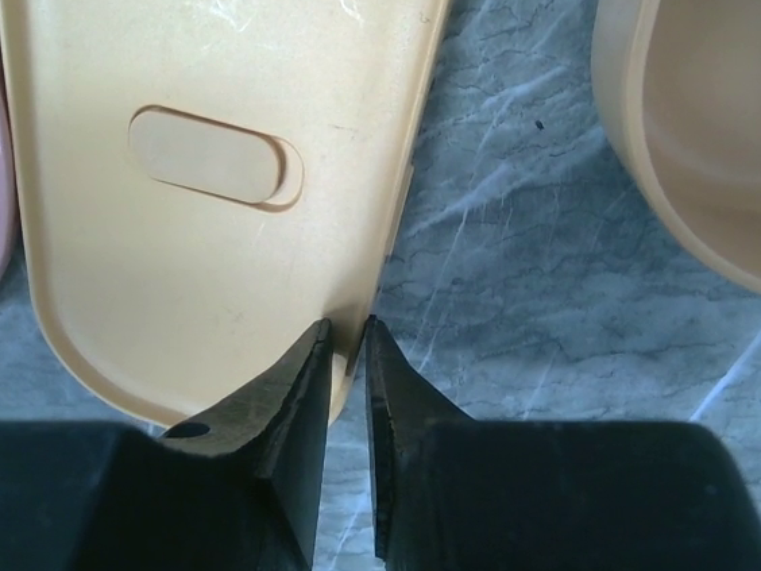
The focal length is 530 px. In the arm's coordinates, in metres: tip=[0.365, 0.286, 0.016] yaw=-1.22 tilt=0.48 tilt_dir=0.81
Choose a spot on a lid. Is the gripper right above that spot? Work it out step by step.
Lid: pixel (216, 103)
Going straight down, the gripper lands at: (350, 325)
Offset right in the picture ≈ -0.032 m
Offset up in the picture ≈ 0.061 m
Picture right, in the arm's axes = (cos(yaw), sin(yaw)) = (cos(-1.22), sin(-1.22)) = (0.344, -0.939)
Picture up, in the arm's axes = (-sin(yaw), cos(yaw)) = (0.939, 0.344)
Move = offset right × picture right + offset up × picture up = -0.032 × (0.344, -0.939) + 0.061 × (0.939, 0.344) = (0.046, 0.051) m
Target = tip + move = (0.365, 0.286) + (0.046, 0.051) = (0.411, 0.337) m
Length of the move = √(0.046² + 0.051²) = 0.069 m
Lined up (within 0.02 m)? 0.069 ≥ 0.02, so no
